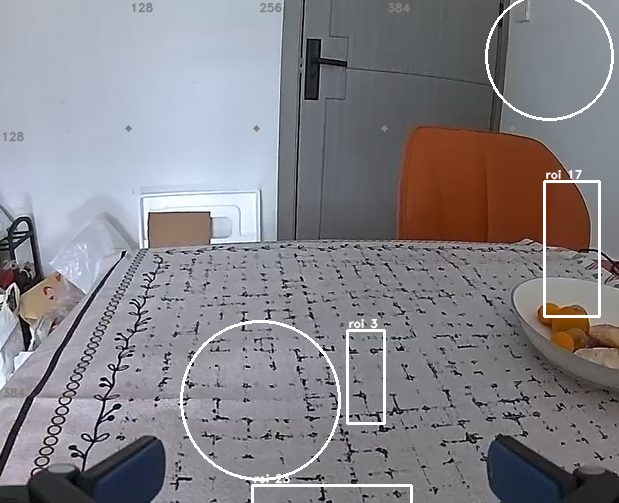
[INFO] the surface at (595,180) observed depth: 4.3 feet
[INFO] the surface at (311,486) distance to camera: 0.9 feet
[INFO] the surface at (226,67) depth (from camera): 5.6 feet
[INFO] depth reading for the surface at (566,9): 4.5 feet
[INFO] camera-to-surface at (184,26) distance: 5.4 feet
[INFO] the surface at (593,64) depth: 4.1 feet
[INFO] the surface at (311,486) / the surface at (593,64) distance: 5.0 feet
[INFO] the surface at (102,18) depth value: 5.2 feet
